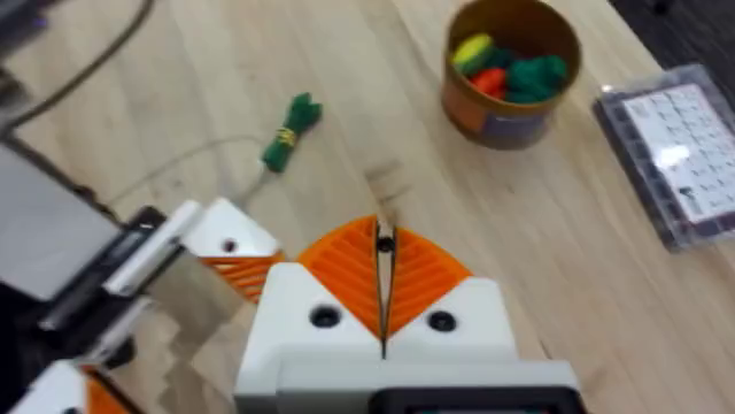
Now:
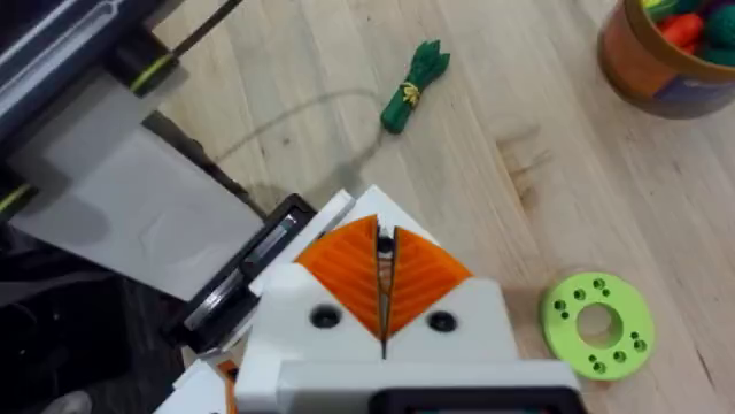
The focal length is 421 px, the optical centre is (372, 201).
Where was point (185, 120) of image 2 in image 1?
[76, 169]
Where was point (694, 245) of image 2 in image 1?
[528, 250]
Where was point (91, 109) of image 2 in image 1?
out of view
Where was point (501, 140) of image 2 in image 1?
[368, 173]
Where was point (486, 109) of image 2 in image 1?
[355, 149]
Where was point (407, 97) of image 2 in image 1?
[284, 139]
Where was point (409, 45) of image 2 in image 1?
[286, 98]
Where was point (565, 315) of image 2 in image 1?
hidden
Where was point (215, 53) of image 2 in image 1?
[108, 109]
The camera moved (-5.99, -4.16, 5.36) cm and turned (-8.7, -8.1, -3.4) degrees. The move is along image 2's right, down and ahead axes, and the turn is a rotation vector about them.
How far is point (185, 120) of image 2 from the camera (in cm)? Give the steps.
Same point in image 1: (76, 169)
Lens distortion: small
With the camera's turn undone = (76, 169) rotated by (8.7, 8.1, 3.4) degrees = (155, 94)
Shift in x = 155 - 185 = -30 px
Pixels from centre = 155 - 372 = -217 px
Depth = (focal length * move right - pixels from centre * move ahead) / shift = (421 * (-5.99) - (-217) * 5.36) / (-30) = (-2521.79 - (-1163.12)) / (-30) = -1358.67 / (-30) = 45.3 cm
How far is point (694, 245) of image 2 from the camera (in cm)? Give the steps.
Same point in image 1: (528, 250)
Lens distortion: small
With the camera's turn undone = (528, 250) rotated by (8.7, 8.1, 3.4) degrees = (597, 198)
Shift in x = 597 - 694 = -97 px
Pixels from centre = 597 - 372 = 225 px
Depth = (focal length * move right - pixels from centre * move ahead) / shift = (421 * (-5.99) - 225 * 5.36) / (-97) = (-2521.79 - 1206) / (-97) = -3727.79 / (-97) = 38.4 cm
